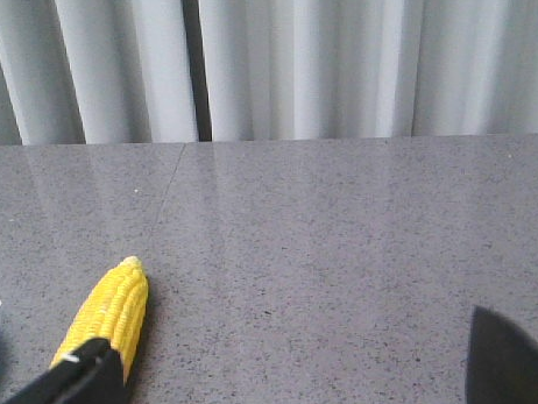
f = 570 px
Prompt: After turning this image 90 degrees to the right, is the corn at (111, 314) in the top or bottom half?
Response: Top

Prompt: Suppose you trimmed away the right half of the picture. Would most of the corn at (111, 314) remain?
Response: Yes

